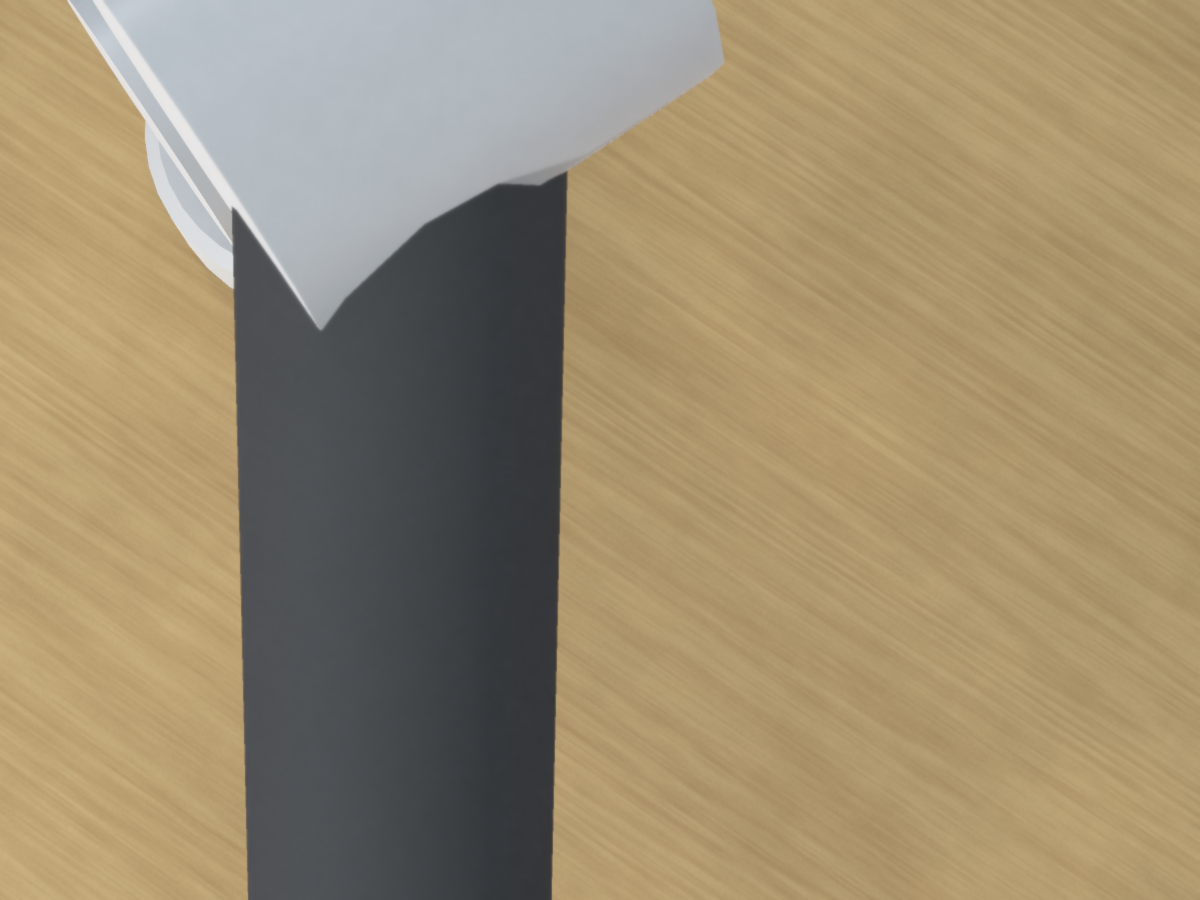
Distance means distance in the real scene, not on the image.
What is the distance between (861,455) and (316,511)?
0.989 feet

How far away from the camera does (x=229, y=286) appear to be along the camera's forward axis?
0.68m

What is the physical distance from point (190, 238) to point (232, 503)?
2.94 inches

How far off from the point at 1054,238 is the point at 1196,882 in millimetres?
181

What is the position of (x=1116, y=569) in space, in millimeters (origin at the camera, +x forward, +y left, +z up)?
(666, -142, -33)

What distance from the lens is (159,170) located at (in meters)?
0.65

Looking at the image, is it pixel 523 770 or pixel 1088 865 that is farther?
pixel 1088 865

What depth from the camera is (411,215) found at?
0.37 meters

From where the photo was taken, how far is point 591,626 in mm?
663

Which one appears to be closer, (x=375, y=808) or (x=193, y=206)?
(x=375, y=808)

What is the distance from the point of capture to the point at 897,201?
0.68m

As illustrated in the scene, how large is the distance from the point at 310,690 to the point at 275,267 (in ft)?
0.24

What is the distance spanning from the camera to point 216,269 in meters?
0.66

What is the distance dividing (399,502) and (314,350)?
0.092 ft

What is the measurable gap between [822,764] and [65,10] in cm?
30.3

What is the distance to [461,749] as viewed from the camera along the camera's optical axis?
1.341ft

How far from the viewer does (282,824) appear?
41.7 centimetres

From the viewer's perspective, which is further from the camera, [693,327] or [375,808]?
[693,327]

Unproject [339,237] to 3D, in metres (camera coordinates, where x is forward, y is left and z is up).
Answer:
(0.368, 0.040, 0.032)

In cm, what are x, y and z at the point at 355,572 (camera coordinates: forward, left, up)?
(39.5, 4.0, -2.0)

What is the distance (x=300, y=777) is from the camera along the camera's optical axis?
412 millimetres
